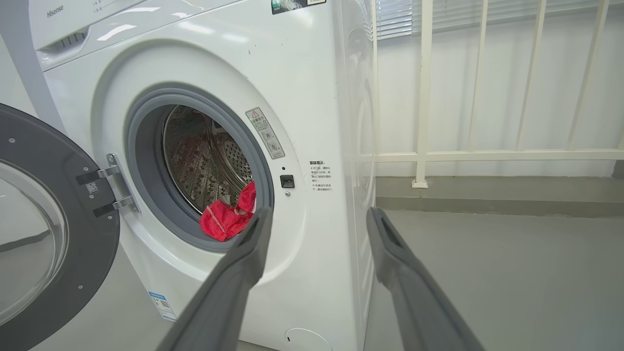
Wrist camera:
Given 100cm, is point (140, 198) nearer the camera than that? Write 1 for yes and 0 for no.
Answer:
1
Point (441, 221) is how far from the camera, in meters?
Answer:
about 0.930m
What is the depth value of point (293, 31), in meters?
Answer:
about 0.272m
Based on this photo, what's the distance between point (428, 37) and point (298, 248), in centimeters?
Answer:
about 89.8cm
